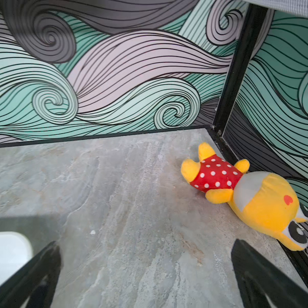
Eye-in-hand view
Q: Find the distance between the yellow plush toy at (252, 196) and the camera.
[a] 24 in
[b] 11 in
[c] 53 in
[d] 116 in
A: [b]
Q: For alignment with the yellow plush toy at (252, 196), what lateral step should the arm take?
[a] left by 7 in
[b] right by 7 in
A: [b]
